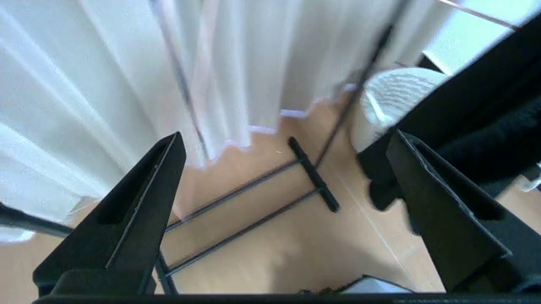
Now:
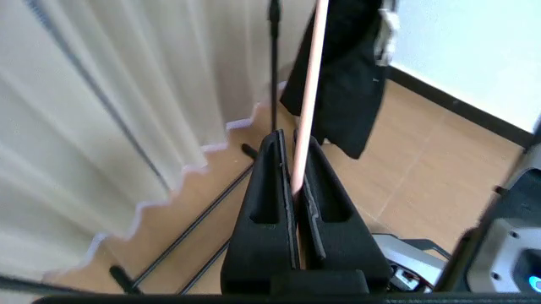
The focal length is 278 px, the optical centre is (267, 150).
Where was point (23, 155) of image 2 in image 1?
[94, 103]
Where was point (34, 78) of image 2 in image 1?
[123, 35]
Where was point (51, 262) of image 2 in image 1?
[90, 191]
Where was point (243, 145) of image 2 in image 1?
[291, 138]
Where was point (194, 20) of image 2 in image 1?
[290, 10]
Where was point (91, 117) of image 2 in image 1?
[162, 82]
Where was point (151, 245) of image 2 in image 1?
[177, 204]
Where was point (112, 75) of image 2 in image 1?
[193, 47]
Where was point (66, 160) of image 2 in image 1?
[128, 113]
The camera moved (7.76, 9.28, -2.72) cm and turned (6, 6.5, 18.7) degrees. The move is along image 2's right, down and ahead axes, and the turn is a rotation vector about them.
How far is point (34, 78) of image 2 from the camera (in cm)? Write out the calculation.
Match in image 1: (123, 35)
Lens distortion: small
Without the rotation = (123, 35) rotated by (-6, -6.5, -18.7) degrees = (59, 119)
Parallax in y = 119 - 78 = 41 px
Pixels from centre = 119 - 150 = -31 px
Depth = (focal length * move down - pixels from centre * move ahead) / parallax = (278 * 9.28 - (-31) * (-2.72)) / 41 = (2579.84 - 84.32) / 41 = 2495.52 / 41 = 60.9 cm
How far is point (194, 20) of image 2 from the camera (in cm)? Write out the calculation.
Match in image 1: (290, 10)
Lens distortion: small
Without the rotation = (290, 10) rotated by (-6, -6.5, -18.7) degrees = (219, 49)
Parallax in y = 49 - 20 = 29 px
Pixels from centre = 49 - 150 = -101 px
Depth = (focal length * move down - pixels from centre * move ahead) / parallax = (278 * 9.28 - (-101) * (-2.72)) / 29 = (2579.84 - 274.72) / 29 = 2305.12 / 29 = 79.5 cm
